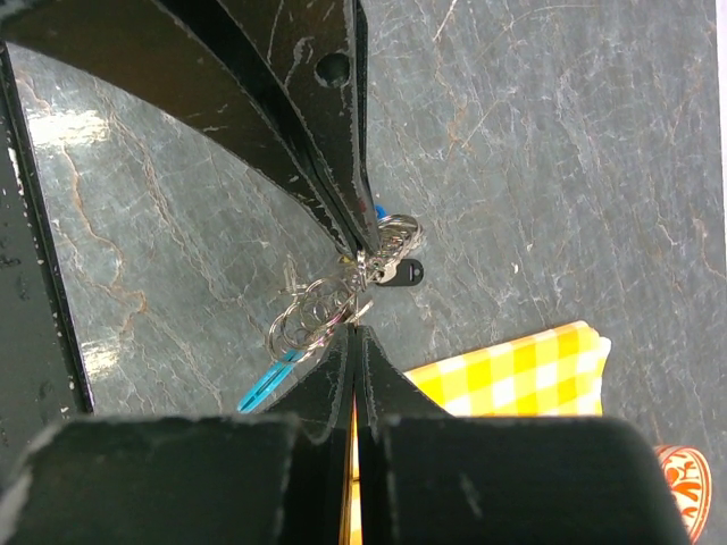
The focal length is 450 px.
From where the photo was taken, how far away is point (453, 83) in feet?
1.217

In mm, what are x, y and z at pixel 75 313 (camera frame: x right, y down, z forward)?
(-173, 24, 266)

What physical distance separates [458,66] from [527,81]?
0.078 meters

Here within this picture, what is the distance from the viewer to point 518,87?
400mm

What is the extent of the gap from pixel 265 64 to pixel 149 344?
247mm

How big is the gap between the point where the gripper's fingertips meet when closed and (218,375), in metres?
0.188

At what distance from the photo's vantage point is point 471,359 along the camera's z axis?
1.257 feet

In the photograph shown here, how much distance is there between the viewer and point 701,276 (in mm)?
535

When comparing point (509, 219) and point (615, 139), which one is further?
point (615, 139)

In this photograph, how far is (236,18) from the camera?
71 millimetres

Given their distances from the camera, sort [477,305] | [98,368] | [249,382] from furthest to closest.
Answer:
[477,305], [249,382], [98,368]

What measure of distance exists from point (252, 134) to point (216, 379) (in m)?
0.239

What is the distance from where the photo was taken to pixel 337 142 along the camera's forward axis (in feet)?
0.354

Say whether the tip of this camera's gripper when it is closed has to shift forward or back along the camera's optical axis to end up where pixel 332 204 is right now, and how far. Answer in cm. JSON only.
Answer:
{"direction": "back", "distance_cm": 1.8}

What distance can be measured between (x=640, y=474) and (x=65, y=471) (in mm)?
42

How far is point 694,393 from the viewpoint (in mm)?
543

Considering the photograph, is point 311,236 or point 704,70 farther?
point 704,70

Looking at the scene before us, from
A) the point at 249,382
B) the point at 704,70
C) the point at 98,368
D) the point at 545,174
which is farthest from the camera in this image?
the point at 704,70

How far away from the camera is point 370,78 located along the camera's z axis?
33.9 cm

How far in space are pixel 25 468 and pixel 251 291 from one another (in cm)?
28.1

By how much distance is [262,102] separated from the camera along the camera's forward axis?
93mm

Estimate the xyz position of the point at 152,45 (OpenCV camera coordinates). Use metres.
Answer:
(-0.034, -0.037, 0.071)

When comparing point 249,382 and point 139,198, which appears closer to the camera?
point 139,198

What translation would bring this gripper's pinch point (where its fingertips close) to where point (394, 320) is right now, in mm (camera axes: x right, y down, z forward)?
(28, 17, 209)

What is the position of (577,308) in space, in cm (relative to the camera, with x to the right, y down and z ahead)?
(21.8, 3.5, 44.7)

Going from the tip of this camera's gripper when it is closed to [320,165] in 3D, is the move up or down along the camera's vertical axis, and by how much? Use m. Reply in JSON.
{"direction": "up", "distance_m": 0.049}
